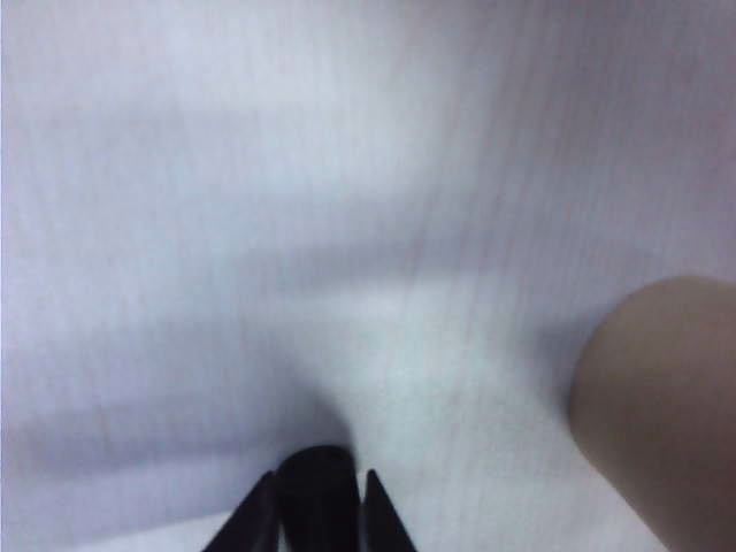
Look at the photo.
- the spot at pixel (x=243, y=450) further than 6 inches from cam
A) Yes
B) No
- B)
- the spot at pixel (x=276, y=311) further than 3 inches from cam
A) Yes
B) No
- A)
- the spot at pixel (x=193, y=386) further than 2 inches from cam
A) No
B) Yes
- B)
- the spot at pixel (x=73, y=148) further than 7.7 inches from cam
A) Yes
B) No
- B)
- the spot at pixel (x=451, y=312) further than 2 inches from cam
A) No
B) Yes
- B)
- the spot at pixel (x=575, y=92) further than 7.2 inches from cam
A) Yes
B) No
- B)
